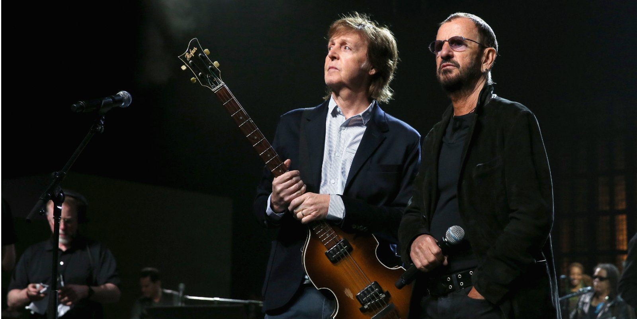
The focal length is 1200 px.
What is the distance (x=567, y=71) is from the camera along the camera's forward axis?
14.5m

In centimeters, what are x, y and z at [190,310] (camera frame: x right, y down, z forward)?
(-101, 118, 939)

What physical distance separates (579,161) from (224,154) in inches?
199

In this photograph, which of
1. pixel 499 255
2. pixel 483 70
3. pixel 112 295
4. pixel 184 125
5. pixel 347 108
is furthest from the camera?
pixel 184 125

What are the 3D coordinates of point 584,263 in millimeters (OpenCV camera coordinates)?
(3848, 1499, 17312)

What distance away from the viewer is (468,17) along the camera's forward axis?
3.65 meters

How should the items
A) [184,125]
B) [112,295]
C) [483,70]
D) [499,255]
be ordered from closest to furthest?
[499,255] → [483,70] → [112,295] → [184,125]

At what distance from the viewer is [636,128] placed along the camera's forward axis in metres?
15.2

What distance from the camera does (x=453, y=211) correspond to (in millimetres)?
3373

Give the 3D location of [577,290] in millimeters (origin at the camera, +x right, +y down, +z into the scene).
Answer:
(3600, 1815, 16672)

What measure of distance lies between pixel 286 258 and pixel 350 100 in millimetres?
879

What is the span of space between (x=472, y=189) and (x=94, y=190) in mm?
11489

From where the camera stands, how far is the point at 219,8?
1284 centimetres

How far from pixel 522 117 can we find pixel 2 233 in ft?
20.5

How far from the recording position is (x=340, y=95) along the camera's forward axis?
4930 mm

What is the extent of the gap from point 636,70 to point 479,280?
11.3 meters

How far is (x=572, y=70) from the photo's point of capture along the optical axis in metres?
14.4

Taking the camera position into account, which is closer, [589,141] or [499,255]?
[499,255]

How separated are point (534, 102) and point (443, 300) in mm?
12663

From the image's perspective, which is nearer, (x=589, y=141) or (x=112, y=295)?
(x=112, y=295)

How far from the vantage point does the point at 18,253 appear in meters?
13.1

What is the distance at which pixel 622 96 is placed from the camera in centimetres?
1420
